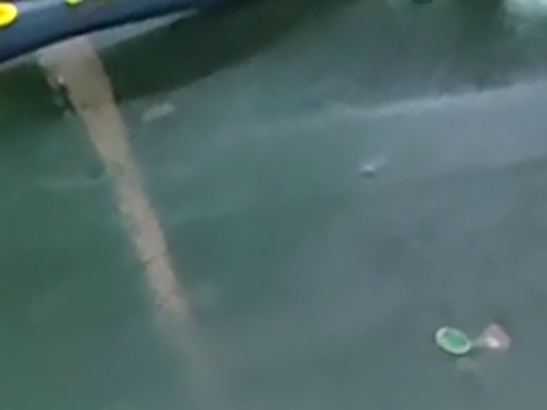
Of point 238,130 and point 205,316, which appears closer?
point 205,316

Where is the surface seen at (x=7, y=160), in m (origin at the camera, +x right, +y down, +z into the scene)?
(-0.092, -0.015, 0.386)

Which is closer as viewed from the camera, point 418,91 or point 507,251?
point 507,251

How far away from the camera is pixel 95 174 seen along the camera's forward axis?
38.7cm

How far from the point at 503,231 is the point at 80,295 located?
144 mm

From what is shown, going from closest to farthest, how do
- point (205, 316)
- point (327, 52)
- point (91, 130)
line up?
point (205, 316), point (91, 130), point (327, 52)

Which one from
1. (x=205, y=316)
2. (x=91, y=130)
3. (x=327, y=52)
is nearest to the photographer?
(x=205, y=316)

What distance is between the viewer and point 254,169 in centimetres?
39.3

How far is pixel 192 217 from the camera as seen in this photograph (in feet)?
1.232

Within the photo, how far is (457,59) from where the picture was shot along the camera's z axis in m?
0.454

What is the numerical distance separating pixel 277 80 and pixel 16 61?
10.0 cm

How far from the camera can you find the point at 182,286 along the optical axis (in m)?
0.360

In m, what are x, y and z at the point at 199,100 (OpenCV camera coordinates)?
(-0.027, -0.039, 0.416)

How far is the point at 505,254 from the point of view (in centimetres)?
38.4

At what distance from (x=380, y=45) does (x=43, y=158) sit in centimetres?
15.1

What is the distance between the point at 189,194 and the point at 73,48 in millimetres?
86

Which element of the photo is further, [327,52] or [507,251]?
[327,52]

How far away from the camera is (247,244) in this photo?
37.2 centimetres

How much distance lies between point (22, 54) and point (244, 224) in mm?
117

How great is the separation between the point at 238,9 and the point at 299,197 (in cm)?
9.8

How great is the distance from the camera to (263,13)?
0.447m

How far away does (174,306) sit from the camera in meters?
0.355

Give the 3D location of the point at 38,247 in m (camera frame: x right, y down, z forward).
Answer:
(-0.076, 0.014, 0.363)
